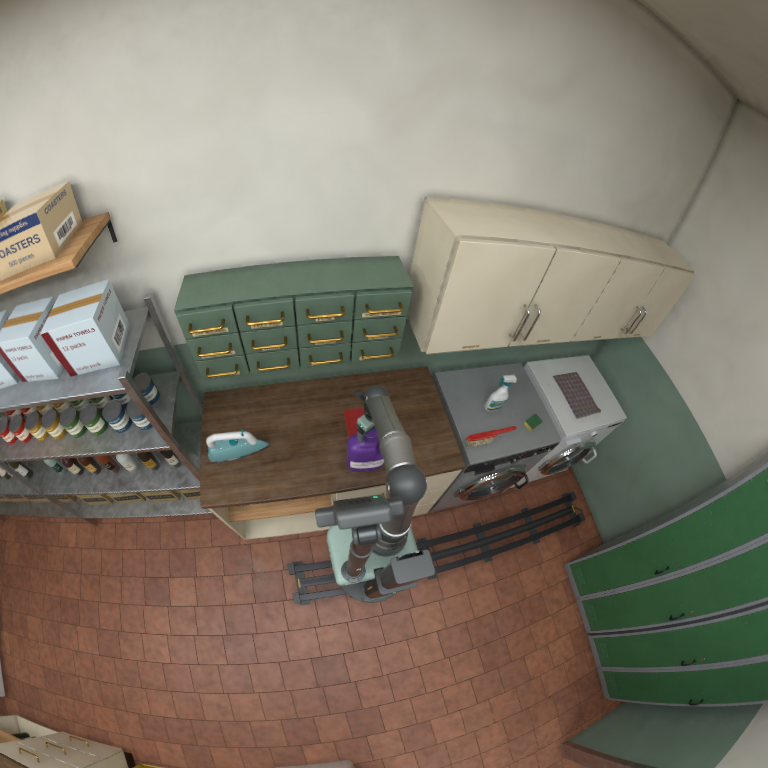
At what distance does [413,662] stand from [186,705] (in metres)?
1.490

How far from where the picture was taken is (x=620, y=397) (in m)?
2.051

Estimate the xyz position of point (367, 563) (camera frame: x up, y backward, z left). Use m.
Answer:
(-0.660, -1.162, 0.061)

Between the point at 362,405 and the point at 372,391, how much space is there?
619mm

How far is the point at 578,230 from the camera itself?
115.2cm

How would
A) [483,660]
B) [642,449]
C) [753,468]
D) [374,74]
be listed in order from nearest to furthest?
[374,74]
[753,468]
[483,660]
[642,449]

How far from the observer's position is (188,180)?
0.822 metres

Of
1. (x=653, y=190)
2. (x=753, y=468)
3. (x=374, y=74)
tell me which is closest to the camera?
(x=374, y=74)

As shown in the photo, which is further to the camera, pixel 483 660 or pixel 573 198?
pixel 483 660

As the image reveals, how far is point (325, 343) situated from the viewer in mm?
1254

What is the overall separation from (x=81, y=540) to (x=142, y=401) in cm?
197.4

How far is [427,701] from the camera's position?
4.872 feet

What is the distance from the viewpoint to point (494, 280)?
3.531 feet

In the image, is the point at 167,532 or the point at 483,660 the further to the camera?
the point at 167,532

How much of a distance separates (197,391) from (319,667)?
1756 mm

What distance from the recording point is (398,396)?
174.1cm

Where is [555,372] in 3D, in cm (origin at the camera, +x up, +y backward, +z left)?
(7.4, -206.1, -110.9)

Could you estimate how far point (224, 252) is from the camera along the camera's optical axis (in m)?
1.070

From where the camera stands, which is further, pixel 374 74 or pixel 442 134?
pixel 442 134

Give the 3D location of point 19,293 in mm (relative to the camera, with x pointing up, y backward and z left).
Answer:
(369, -817, 1487)

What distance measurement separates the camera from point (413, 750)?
1257mm

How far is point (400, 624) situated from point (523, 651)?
88.2 cm

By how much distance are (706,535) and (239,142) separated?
2.406 m
